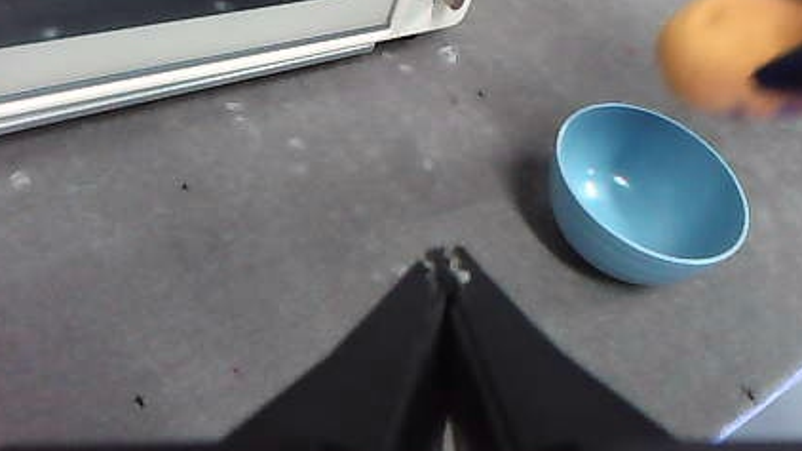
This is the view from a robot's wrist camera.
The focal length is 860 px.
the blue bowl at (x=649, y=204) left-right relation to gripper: Right.
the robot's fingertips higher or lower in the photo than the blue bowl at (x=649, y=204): Lower.
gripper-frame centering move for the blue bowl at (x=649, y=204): 5 inches right and 7 inches down.
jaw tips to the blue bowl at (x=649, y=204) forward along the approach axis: 15 inches.
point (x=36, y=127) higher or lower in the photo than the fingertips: Higher.
